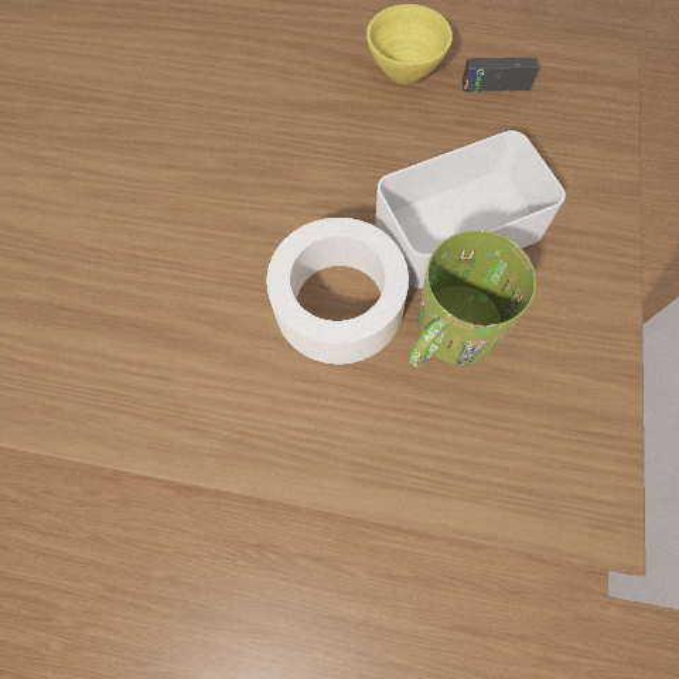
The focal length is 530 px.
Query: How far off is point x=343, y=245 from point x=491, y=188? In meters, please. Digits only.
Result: 0.166
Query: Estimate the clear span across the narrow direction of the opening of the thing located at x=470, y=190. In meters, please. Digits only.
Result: 0.081
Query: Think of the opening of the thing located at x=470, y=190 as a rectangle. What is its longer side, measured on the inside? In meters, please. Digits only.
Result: 0.138
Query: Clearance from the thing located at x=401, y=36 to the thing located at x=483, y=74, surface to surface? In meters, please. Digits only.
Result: 0.022
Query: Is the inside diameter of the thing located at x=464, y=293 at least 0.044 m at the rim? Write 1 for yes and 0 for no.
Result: 1
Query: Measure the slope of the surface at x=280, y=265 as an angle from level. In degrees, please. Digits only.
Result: 0
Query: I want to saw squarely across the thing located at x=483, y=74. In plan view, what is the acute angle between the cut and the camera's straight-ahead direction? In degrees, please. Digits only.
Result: 1
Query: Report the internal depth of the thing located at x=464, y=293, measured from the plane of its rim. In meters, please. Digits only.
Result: 0.080
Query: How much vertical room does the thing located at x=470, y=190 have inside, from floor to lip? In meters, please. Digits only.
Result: 0.053
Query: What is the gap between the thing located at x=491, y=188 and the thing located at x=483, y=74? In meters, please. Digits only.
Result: 0.103
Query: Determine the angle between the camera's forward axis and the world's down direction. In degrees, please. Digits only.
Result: 22
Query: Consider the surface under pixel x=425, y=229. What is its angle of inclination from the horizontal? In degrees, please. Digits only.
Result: 0
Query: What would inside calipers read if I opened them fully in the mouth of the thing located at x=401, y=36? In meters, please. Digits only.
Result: 0.078
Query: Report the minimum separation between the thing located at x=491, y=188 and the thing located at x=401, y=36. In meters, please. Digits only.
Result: 0.111
